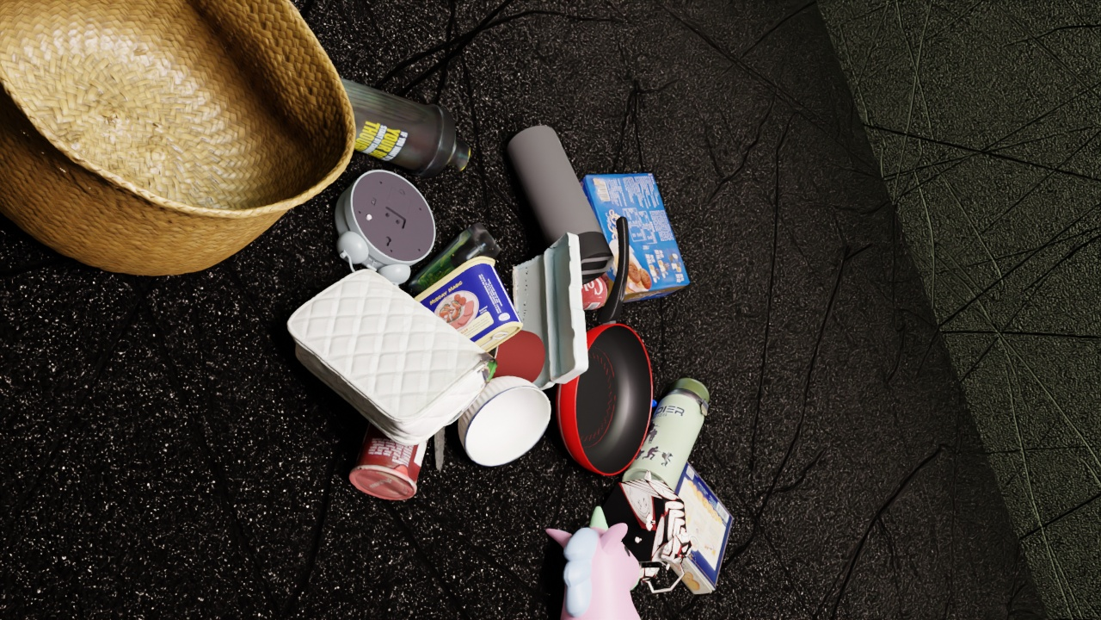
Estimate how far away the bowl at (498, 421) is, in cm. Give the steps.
Opposite edges: (535, 385), (472, 460)
Actual size across the view ≈ 12.0 cm
Size in pixels = √((535 - 472)² + (460 - 385)²) = 98 px
Focal length ≈ 790 px
Depth = focal length × actual size / size in pixels = 790 × 12.0 / 98 = 96.7 cm
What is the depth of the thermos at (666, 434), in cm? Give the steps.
Opposite edges: (694, 379), (653, 478)
Actual size across the view ≈ 16.6 cm
Size in pixels = √((694 - 653)² + (478 - 379)²) = 107 px
Depth = focal length × actual size / size in pixels = 790 × 16.6 / 107 = 122.6 cm
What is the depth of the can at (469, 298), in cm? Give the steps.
Opposite edges: (447, 273), (498, 346)
Actual size across the view ≈ 10.7 cm
Size in pixels = √((498 - 447)² + (346 - 273)²) = 89 px
Depth = focal length × actual size / size in pixels = 790 × 10.7 / 89 = 95.0 cm
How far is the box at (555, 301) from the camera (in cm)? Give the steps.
Opposite edges: (551, 245), (563, 383)
Actual size across the view ≈ 18.7 cm
Size in pixels = √((563 - 551)² + (383 - 245)²) = 139 px
Depth = focal length × actual size / size in pixels = 790 × 18.7 / 139 = 106.3 cm
